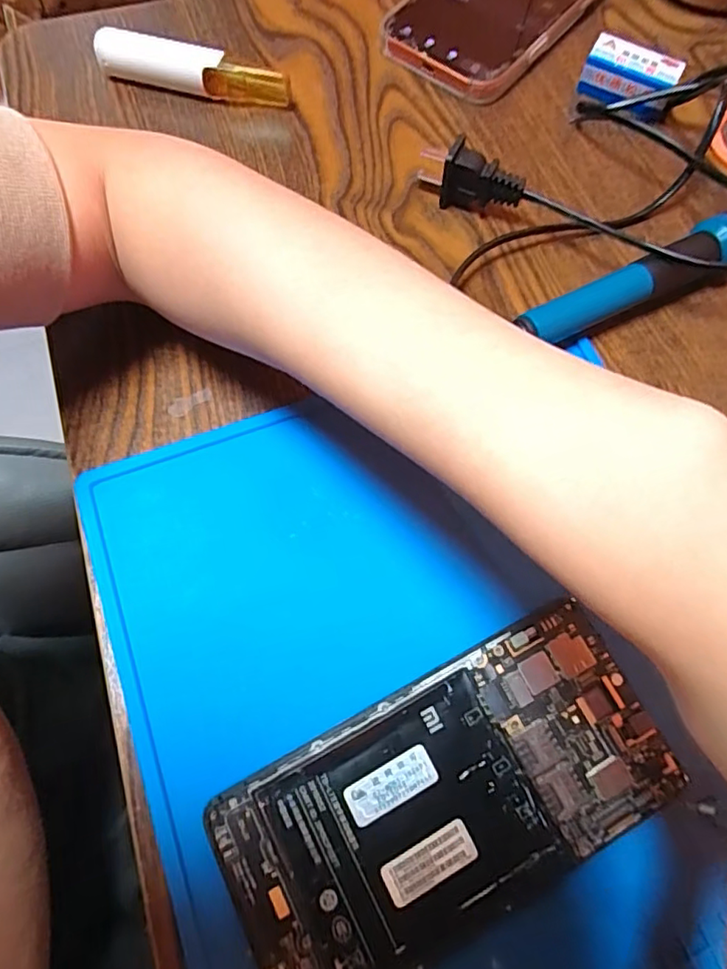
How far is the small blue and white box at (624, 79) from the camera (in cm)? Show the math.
Edges: (590, 50), (678, 82)
Actual size ≈ 5.1 cm
Size in the image = √((678 − 590)² + (82 − 50)²) = 94 px
Focal length ≈ 570 px
Depth = focal length × actual size ÷ size in the image = 570 × 5.1 ÷ 94 = 30.9 cm
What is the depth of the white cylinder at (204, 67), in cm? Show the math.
Edges: (93, 46), (290, 92)
Actual size ≈ 10.9 cm
Size in the image = √((290 − 93)² + (92 − 46)²) = 202 px
Depth = focal length × actual size ÷ size in the image = 570 × 10.9 ÷ 202 = 30.8 cm
